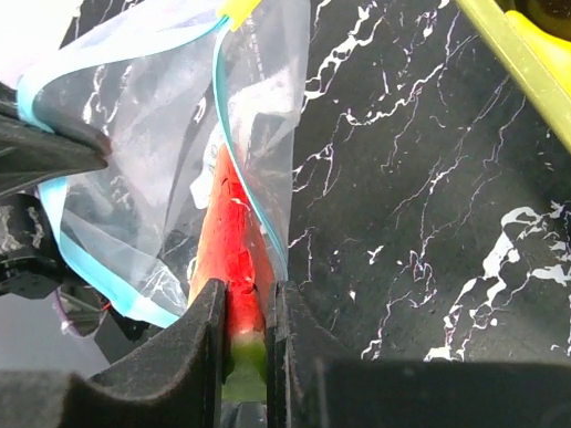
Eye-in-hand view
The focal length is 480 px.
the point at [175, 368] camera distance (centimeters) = 7.7
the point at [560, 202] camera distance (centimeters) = 28.9
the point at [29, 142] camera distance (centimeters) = 19.5
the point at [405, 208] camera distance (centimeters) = 34.1
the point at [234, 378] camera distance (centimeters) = 11.3
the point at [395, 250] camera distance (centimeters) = 34.1
